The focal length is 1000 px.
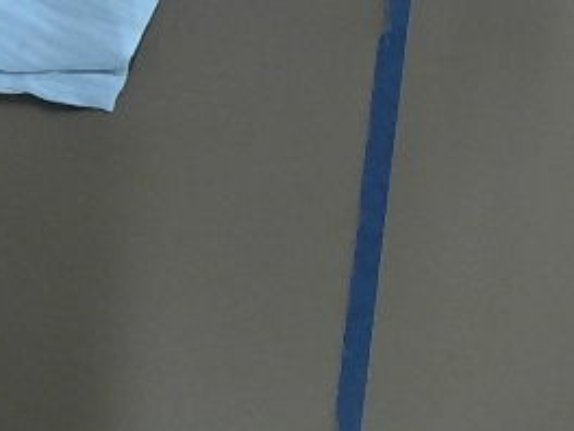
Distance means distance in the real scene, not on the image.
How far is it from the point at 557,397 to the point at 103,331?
0.536ft

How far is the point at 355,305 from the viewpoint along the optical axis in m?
0.36

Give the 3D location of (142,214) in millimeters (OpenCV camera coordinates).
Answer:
(-51, 0, 352)

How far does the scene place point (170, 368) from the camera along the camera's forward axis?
0.35 metres

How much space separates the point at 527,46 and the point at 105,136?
0.15 m

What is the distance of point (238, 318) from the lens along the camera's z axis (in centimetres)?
35.5

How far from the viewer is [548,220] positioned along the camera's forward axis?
36.0cm

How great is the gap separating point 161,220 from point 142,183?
1.5 cm

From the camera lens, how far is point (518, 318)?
362mm

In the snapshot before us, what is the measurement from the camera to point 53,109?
13.72 inches

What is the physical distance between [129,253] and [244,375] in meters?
0.06

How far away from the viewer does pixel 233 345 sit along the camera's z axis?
0.35m

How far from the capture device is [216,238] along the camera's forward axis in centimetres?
35.3

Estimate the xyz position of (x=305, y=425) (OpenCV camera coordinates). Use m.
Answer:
(0.007, 0.074, 0.358)

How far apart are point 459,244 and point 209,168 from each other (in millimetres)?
93

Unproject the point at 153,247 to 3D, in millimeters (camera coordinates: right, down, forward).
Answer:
(-47, 11, 352)

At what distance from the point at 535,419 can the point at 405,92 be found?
0.13 m

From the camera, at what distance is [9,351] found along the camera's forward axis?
0.35 m
